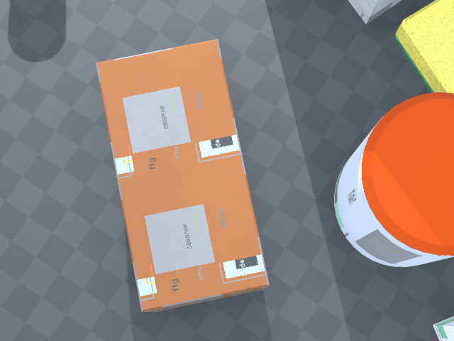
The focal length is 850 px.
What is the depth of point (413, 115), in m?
0.380
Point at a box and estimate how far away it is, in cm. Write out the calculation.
Location: (181, 177)
Endpoints: (156, 51), (205, 300)
Size in pixels = sqrt((205 - 156)^2 + (300 - 51)^2) = 254 px
Physical size ≈ 12.3 cm
Distance = focal length * physical size / size in pixels = 850 * 12.3 / 254 = 41.2 cm
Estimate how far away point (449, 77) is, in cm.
46.8
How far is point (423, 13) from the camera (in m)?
0.474
